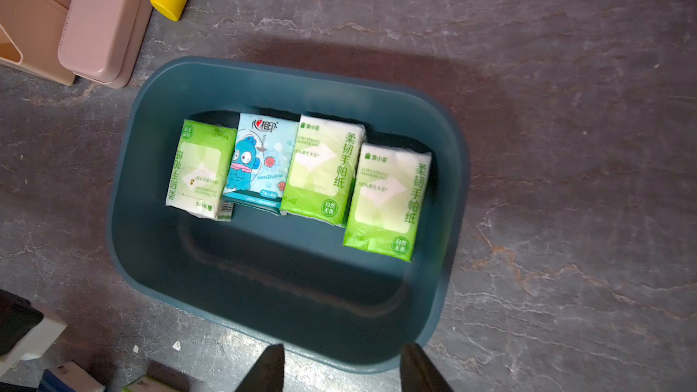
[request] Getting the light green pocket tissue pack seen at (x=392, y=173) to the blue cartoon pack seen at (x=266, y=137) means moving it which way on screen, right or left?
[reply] Left.
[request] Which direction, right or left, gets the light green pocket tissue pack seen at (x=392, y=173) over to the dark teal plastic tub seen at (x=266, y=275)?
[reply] Left.
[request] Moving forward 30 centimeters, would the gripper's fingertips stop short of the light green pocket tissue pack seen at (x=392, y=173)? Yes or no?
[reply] No.
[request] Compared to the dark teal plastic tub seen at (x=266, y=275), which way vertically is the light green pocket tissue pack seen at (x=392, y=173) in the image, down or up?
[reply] Up.
